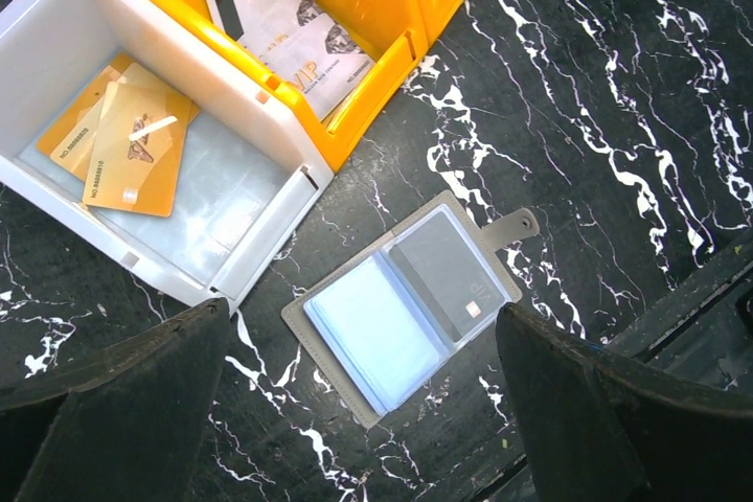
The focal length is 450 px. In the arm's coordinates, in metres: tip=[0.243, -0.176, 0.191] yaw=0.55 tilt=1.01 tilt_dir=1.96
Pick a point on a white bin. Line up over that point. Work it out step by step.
White bin: at (254, 173)
Going straight down, the gripper lands at: (306, 307)
Gap right in the picture ≈ -0.037 m
Gap up in the picture ≈ 0.093 m
Picture right, in the arm's axes = (cos(yaw), sin(yaw)) = (cos(0.55), sin(0.55)) = (0.853, 0.523)
Picture up, in the arm's axes = (-sin(yaw), cos(yaw)) = (-0.523, 0.853)
Move = gap right * picture right + gap up * picture up = -0.037 * (0.853, 0.523) + 0.093 * (-0.523, 0.853) = (-0.080, 0.060) m
New position = tip + move = (0.243, -0.176) + (-0.080, 0.060) = (0.163, -0.116) m
Length of the move = sqrt((-0.080)^2 + 0.060^2) = 0.100 m
Lined up before moving (within 0.02 m)? 0.100 >= 0.02, so no
